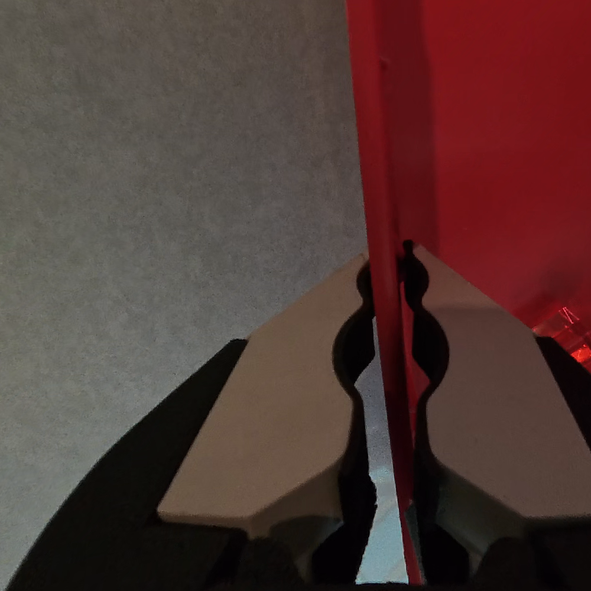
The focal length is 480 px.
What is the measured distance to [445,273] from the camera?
11.0 cm

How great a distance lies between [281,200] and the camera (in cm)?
19.6

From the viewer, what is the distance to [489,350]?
0.282ft

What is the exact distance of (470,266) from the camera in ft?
0.624

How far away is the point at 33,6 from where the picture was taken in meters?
0.185

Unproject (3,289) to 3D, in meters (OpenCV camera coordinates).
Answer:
(-0.109, -0.002, 0.218)

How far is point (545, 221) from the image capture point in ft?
0.595

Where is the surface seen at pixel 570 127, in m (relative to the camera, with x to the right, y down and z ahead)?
(0.111, -0.067, 0.170)

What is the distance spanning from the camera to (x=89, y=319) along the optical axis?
219 mm

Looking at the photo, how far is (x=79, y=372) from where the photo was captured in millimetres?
227

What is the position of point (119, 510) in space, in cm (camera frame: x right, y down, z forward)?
(-2.2, 2.9, 7.2)

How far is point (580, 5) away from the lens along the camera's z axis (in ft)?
0.516
